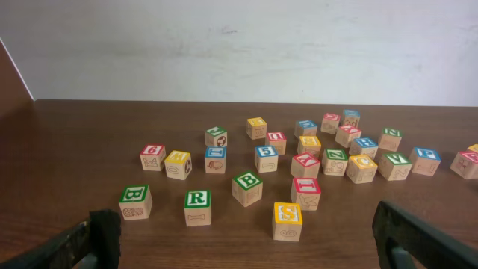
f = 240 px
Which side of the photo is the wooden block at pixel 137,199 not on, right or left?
right
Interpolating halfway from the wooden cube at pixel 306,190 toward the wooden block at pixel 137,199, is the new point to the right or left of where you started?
left
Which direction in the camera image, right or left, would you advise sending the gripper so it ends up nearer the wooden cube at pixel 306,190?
right
